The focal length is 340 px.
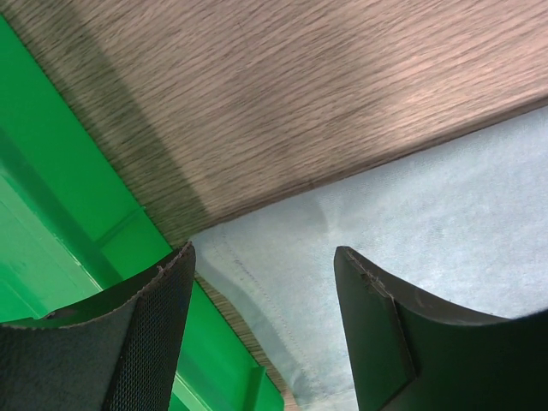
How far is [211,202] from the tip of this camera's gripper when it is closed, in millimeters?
45

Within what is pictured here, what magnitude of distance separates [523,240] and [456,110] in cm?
7.1

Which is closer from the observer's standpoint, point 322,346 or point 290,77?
point 290,77

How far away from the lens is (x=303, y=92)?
0.466 ft

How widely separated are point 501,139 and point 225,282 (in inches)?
5.81

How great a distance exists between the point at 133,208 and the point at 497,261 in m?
0.18

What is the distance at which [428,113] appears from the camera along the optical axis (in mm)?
137

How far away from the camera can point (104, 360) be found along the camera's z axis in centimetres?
6.5

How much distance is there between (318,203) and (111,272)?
95 mm

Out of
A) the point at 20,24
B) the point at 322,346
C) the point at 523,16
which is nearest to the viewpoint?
the point at 523,16

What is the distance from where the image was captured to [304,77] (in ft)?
0.46

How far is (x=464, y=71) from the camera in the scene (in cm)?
12.8

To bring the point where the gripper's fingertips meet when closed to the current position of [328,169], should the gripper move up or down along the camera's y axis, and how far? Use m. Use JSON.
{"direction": "up", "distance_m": 0.036}

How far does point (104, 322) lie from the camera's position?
66 millimetres

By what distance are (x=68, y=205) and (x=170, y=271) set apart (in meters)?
0.06

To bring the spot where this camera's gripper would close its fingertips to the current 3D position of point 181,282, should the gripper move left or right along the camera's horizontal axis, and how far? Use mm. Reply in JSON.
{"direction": "left", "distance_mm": 31}

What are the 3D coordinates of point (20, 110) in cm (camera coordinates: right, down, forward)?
(-10.1, -3.8, 13.2)

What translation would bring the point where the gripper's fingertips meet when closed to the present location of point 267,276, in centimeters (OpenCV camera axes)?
(-0.1, 2.0, 3.6)

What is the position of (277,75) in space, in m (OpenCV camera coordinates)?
(0.001, -0.055, 0.141)

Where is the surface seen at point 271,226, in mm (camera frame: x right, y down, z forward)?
(-2, 10, 169)

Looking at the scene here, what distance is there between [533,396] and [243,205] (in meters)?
0.14

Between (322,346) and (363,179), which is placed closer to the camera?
(363,179)

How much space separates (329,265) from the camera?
0.18 metres

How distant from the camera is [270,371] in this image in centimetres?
22.7

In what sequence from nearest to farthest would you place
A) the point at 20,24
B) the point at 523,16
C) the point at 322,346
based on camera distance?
the point at 523,16 → the point at 20,24 → the point at 322,346

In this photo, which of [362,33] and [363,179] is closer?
[362,33]

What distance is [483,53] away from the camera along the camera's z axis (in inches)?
4.89
